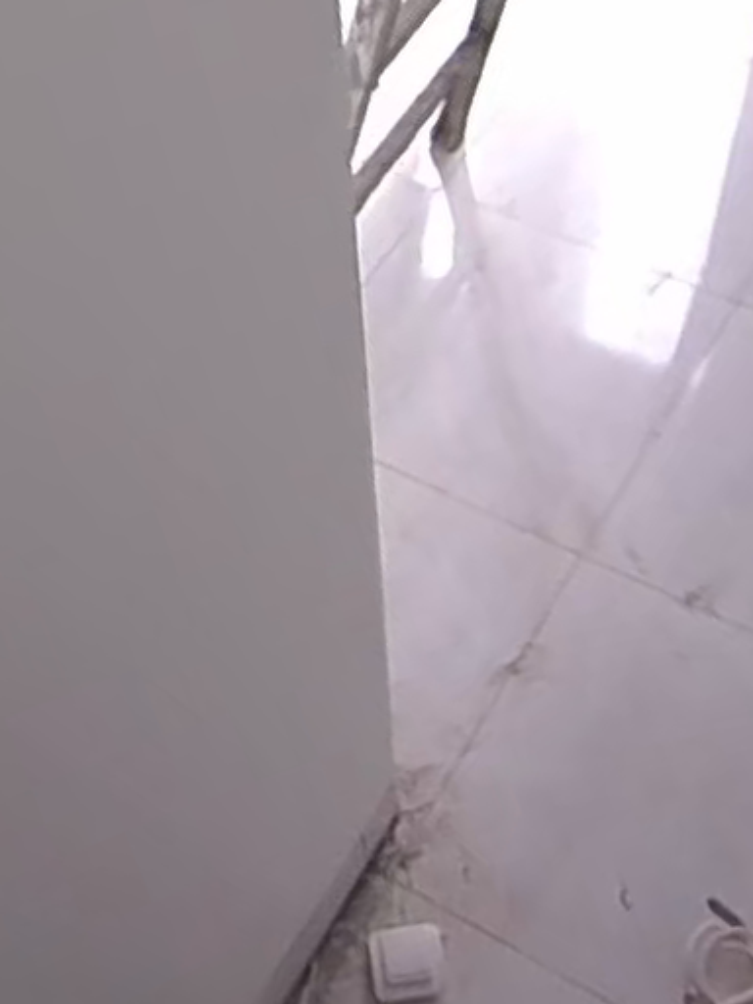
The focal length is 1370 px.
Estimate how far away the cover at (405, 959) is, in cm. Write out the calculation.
Endpoints: (404, 924), (404, 1003)
Actual span: about 9.0 cm
Span in the image = 1003 - 924 = 79 px
Distance from the camera = focal length * actual span / span in the image = 1370 * 9.0 / 79 = 156.1 cm
